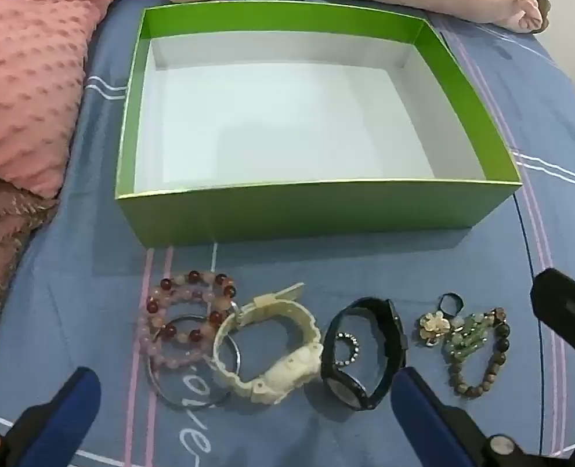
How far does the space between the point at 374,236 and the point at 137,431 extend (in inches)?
8.58

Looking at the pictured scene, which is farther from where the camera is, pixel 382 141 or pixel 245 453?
pixel 382 141

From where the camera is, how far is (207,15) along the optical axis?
0.28m

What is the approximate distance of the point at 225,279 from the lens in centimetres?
22.7

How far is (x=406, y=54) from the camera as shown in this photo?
335mm

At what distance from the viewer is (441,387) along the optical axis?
8.90 inches

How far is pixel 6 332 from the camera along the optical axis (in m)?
0.19

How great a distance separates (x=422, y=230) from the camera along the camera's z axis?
279mm

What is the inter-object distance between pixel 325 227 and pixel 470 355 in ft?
0.50

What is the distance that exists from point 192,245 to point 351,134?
169 mm

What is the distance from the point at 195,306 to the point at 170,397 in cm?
6.2

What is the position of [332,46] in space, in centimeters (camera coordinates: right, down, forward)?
(5.0, -18.9, 32.3)

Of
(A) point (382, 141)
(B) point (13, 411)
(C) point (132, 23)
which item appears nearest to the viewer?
(B) point (13, 411)

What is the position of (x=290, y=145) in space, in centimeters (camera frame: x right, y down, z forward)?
(0.4, -7.3, 29.3)

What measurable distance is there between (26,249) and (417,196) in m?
0.29

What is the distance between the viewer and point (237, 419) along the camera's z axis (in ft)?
0.66

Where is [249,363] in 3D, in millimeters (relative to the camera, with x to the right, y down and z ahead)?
(-23, 83, 216)

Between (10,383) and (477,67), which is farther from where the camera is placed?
(477,67)

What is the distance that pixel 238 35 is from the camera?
0.31 metres

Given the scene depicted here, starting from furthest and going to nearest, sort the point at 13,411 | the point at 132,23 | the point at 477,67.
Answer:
the point at 477,67, the point at 132,23, the point at 13,411

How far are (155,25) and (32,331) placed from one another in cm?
27.9

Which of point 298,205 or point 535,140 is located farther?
point 535,140

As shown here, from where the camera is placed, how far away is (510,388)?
9.13 inches
